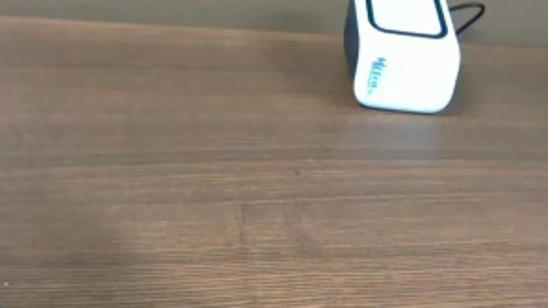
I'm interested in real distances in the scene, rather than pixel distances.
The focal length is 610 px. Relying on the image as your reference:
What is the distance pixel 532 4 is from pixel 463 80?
0.585 ft

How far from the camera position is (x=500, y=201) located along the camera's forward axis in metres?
0.440

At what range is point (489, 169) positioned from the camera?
474 mm

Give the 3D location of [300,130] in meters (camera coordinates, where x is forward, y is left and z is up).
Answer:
(0.483, -0.021, 0.019)

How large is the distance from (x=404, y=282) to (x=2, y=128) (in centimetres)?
29.5

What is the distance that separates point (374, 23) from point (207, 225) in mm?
244

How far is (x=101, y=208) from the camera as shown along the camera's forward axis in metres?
0.379

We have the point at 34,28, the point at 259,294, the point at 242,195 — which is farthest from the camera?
the point at 34,28

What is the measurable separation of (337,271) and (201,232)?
0.084m

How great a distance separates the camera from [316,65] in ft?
1.914

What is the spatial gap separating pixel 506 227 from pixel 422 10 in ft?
0.711

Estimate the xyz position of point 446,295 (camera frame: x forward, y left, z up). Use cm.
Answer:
(35.6, -10.1, -8.2)

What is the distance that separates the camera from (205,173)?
1.380 feet

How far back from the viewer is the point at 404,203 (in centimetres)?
42.3

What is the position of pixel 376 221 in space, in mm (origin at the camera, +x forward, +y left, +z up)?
(403, -68, -44)

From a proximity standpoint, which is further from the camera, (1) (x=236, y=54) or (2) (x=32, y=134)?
(1) (x=236, y=54)

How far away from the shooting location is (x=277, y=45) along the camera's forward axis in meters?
0.612

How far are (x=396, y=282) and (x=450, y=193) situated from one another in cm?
10.9

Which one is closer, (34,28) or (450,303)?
(450,303)

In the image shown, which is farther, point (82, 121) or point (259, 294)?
point (82, 121)

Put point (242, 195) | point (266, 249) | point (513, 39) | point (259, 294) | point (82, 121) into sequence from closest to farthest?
point (259, 294), point (266, 249), point (242, 195), point (82, 121), point (513, 39)

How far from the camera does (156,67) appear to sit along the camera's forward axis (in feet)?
1.759

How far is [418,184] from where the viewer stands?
0.444 meters
